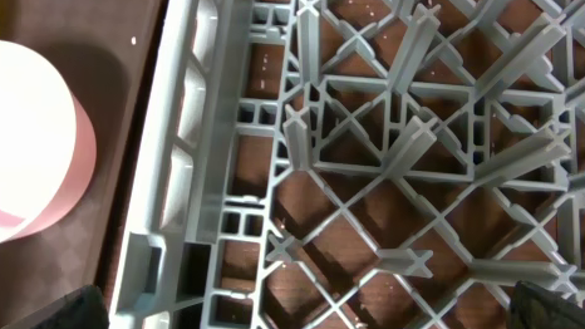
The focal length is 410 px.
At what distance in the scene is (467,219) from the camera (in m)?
0.243

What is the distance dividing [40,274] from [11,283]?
0.73 inches

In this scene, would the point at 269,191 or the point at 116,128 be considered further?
the point at 116,128

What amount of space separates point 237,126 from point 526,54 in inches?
6.25

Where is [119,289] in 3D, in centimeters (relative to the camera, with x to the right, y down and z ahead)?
(-6.3, 4.6, 15.0)

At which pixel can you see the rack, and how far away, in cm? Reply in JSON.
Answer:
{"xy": [403, 160], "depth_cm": 19.7}

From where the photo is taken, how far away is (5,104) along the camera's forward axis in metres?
0.261

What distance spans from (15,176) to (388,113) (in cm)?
24.1

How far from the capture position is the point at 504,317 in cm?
23.2

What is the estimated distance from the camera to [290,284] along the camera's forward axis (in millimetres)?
242

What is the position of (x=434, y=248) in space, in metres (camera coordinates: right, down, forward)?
(0.085, 0.050, 0.240)

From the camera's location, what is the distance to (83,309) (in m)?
0.087

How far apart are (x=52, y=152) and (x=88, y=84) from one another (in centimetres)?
5.1

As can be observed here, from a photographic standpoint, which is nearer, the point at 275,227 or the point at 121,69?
the point at 275,227

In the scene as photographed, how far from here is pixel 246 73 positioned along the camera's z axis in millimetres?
267

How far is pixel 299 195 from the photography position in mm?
252

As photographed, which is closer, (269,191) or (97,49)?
(269,191)

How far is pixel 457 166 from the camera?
24.2 centimetres
